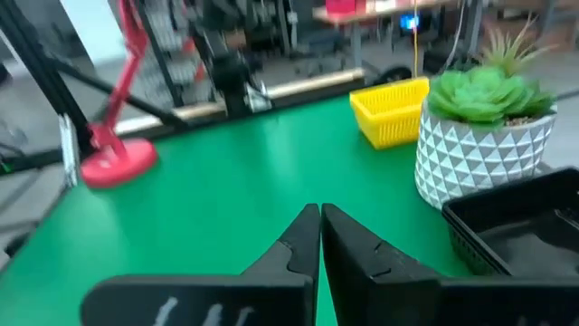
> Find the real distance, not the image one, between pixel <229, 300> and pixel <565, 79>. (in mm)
About 3641 mm.
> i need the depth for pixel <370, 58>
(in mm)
About 3939 mm.
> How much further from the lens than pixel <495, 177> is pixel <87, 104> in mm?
About 386 mm.
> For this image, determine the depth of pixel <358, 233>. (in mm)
About 79 mm.
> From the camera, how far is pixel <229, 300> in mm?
About 35 mm.
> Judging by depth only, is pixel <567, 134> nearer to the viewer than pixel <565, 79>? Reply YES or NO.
YES.
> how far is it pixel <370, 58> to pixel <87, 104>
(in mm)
About 3832 mm.
